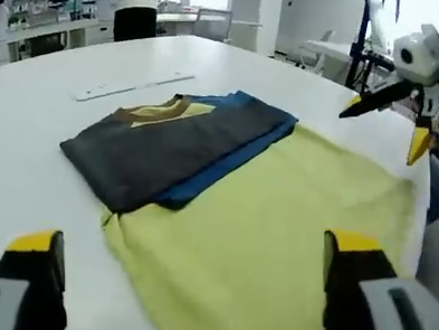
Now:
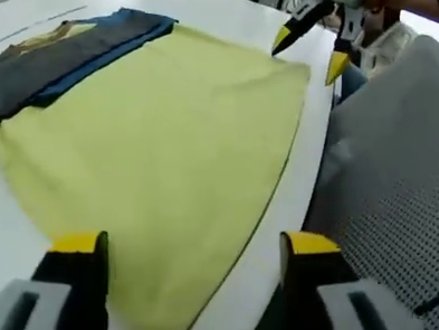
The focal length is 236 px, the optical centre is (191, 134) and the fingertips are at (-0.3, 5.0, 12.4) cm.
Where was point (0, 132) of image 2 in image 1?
[123, 232]
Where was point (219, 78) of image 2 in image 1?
[343, 199]
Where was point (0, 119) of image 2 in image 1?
[120, 212]
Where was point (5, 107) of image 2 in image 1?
[125, 199]
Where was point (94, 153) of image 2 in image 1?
[234, 279]
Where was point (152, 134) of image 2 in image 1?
[289, 262]
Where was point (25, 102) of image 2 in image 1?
[150, 199]
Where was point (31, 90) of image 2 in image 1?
[156, 185]
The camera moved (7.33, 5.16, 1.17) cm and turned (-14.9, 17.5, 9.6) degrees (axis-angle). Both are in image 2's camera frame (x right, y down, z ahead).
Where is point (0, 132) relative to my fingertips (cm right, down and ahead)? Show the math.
Match in image 1: (123, 232)
Lens distortion: too large to triangulate
Depth by eye ≈ 16.7 cm
Right of the camera ≈ -17.9 cm
Down from the camera ≈ -0.2 cm
Offset = (right, down, depth) − fingertips = (-17.9, -0.2, 16.7) − (-0.3, 5.0, 12.4) = (-17.6, -5.2, 4.3) cm
Between the fingers? no
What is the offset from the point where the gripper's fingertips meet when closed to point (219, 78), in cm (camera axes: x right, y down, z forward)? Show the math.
Match in image 1: (343, 199)
Lens distortion: too large to triangulate
Depth by eye ≈ 27.4 cm
Right of the camera ≈ 3.4 cm
Down from the camera ≈ -6.6 cm
Offset = (right, down, depth) − fingertips = (3.4, -6.6, 27.4) − (-0.3, 5.0, 12.4) = (3.7, -11.6, 15.0) cm
Between the fingers? no
